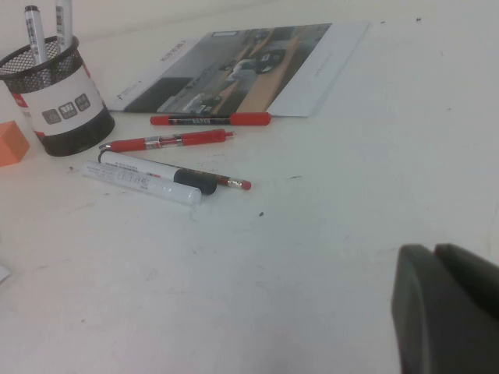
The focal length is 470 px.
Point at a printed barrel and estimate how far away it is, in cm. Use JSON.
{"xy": [56, 93], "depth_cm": 48.5}
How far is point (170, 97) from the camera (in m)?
0.572
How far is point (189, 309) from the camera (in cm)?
31.2
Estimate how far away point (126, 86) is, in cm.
63.9
